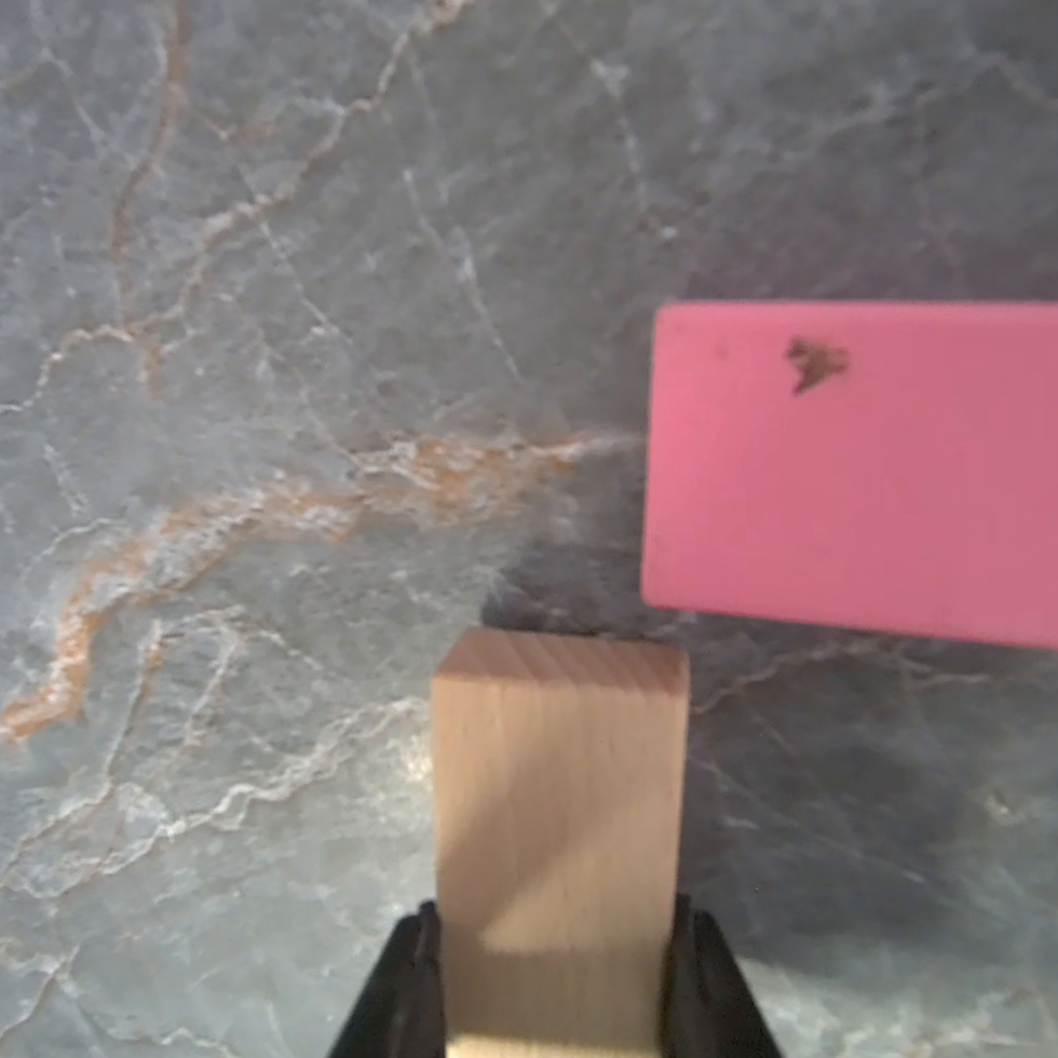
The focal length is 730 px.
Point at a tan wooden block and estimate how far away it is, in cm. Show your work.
Position in the image: (556, 716)
Endpoints: (437, 876), (675, 893)
Size in pixels = √((675 − 437)² + (893 − 876)²) = 239 px
Actual size ≈ 2.8 cm
Depth = focal length × actual size ÷ size in pixels = 730 × 2.8 ÷ 239 = 8.6 cm
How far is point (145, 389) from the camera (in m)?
0.102
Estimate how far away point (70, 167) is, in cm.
9.7
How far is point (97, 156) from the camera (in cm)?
9.6
